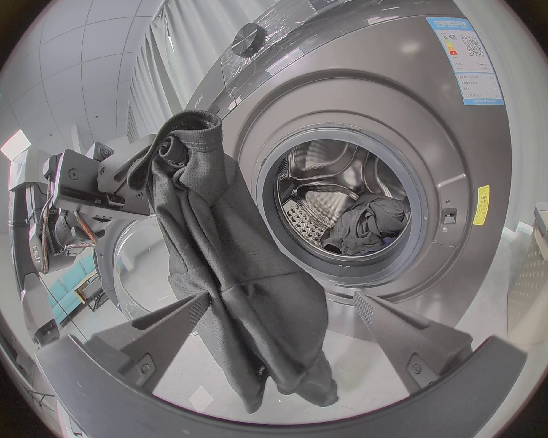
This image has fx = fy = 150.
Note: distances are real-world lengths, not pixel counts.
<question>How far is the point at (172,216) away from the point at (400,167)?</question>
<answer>about 24 centimeters</answer>
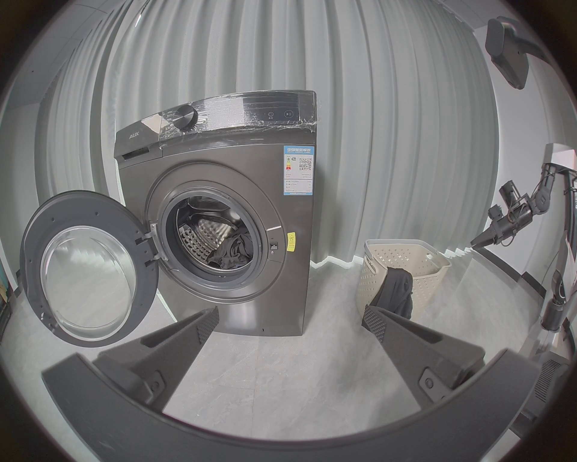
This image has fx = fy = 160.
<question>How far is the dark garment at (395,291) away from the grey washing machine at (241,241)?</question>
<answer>about 59 centimeters</answer>
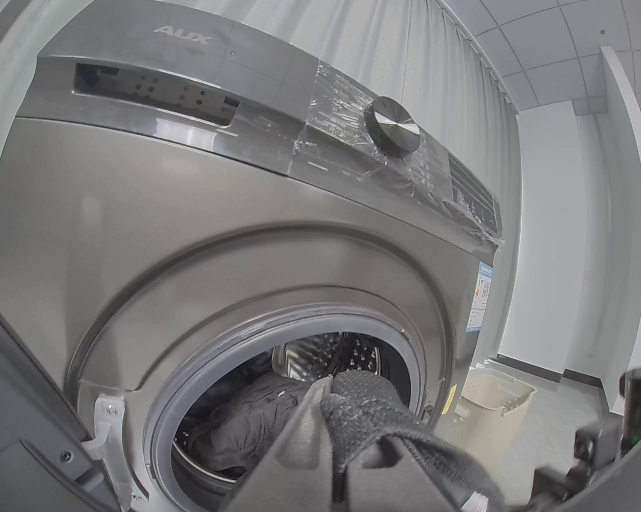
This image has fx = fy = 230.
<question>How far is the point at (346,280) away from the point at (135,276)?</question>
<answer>about 16 centimeters</answer>
